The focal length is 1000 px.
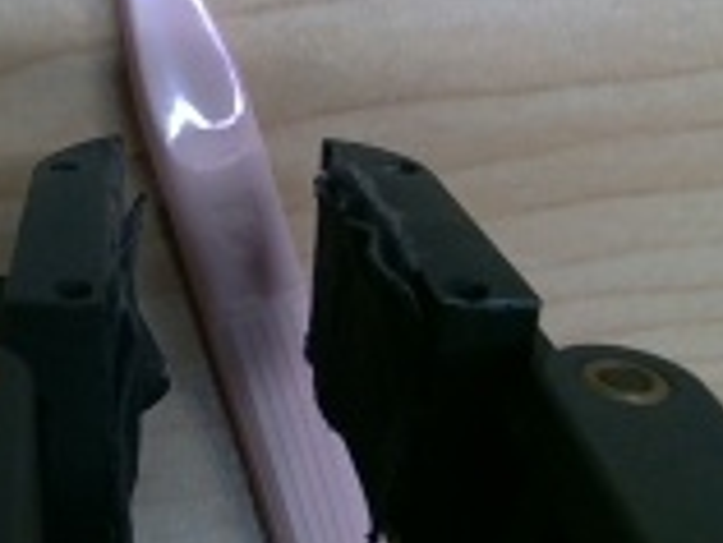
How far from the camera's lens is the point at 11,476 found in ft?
0.20

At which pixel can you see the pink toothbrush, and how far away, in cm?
(209, 154), 11.2 cm

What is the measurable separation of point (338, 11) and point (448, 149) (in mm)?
22

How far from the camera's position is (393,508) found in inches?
3.28

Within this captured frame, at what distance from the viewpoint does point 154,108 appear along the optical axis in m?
0.11

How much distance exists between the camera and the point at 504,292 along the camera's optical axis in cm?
7.8

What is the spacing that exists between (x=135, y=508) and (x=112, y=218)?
5.4 cm

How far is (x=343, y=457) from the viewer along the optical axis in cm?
11.5

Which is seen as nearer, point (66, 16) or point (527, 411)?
point (527, 411)

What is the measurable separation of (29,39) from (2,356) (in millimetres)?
49

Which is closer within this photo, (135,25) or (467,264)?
(467,264)

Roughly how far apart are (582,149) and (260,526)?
0.206ft

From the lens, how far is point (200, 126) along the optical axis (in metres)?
0.11

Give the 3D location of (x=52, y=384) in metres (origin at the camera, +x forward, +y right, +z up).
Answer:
(0.071, -0.022, -0.008)

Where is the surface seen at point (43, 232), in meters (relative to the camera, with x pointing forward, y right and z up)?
(0.077, -0.025, 0.003)

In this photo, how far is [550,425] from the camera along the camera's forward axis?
74mm

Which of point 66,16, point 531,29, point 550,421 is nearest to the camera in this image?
point 550,421

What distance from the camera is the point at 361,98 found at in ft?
0.40
